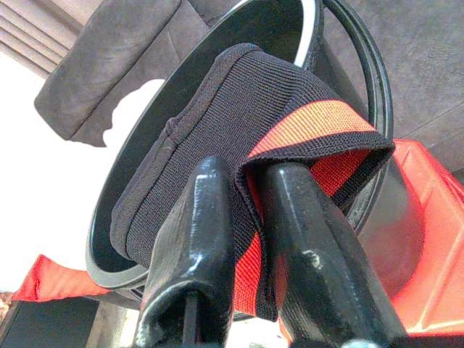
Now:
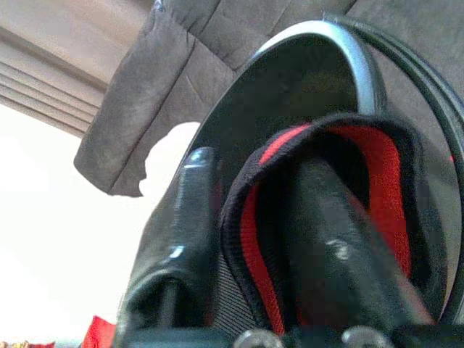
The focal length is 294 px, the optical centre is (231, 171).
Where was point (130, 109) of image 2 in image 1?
[104, 56]
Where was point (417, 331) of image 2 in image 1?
on the gripper
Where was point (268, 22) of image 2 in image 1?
out of view
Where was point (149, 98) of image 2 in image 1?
[127, 48]
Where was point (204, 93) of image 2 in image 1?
[183, 54]
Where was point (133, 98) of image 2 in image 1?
[108, 44]
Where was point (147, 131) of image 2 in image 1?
[119, 82]
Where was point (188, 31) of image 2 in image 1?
out of view
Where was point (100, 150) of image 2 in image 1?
[66, 93]
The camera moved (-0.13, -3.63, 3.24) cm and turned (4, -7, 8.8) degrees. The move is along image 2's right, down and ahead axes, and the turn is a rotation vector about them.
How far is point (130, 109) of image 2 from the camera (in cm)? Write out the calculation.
Match in image 1: (104, 56)
Lens distortion: small
Without the rotation = (104, 56) rotated by (-4, 7, -8.8) degrees = (134, 100)
Shift in y = 100 − 109 = -9 px, too small to triangulate
Estimated depth ≈ 91.4 cm
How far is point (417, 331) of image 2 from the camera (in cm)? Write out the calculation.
Match in image 1: it moves with the camera, so can't triangulate
Estimated depth ≈ 5.7 cm
